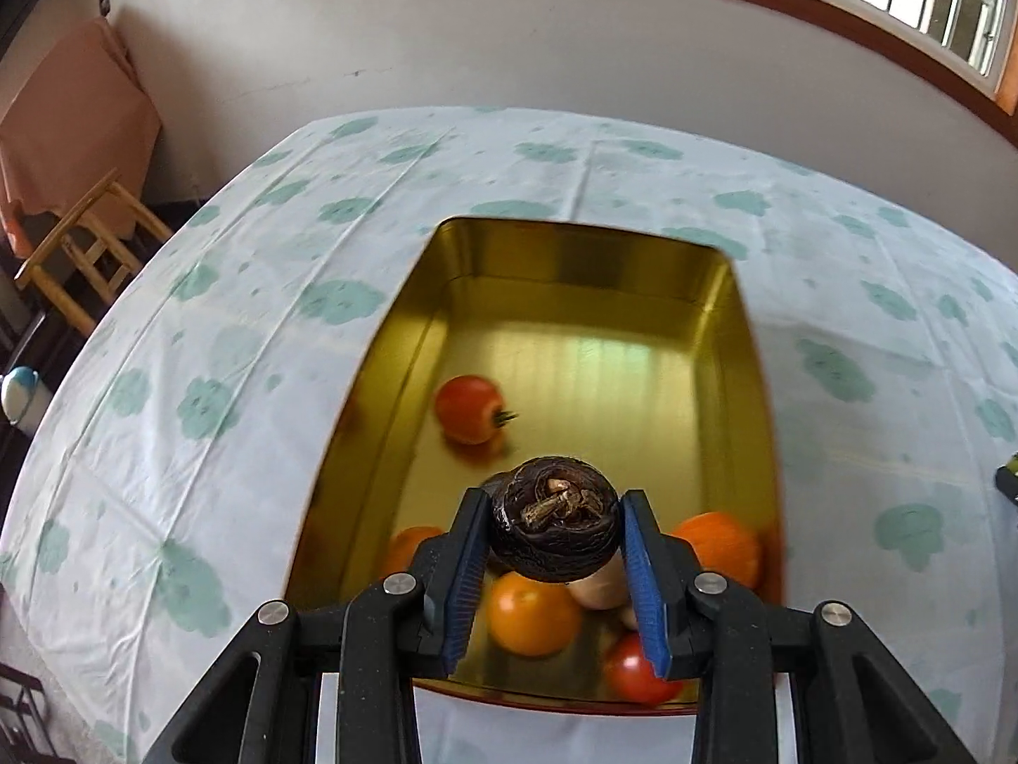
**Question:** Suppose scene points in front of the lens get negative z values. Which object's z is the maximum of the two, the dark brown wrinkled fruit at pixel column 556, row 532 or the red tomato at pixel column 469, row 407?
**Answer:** the dark brown wrinkled fruit

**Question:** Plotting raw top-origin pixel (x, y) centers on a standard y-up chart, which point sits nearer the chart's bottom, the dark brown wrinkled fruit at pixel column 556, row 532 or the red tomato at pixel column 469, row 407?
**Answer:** the red tomato

